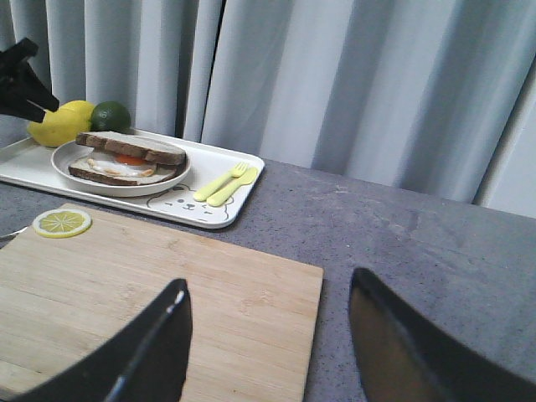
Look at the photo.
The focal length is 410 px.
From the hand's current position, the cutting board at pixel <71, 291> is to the left.
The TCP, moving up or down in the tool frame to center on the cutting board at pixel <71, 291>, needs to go 0.148 m down.
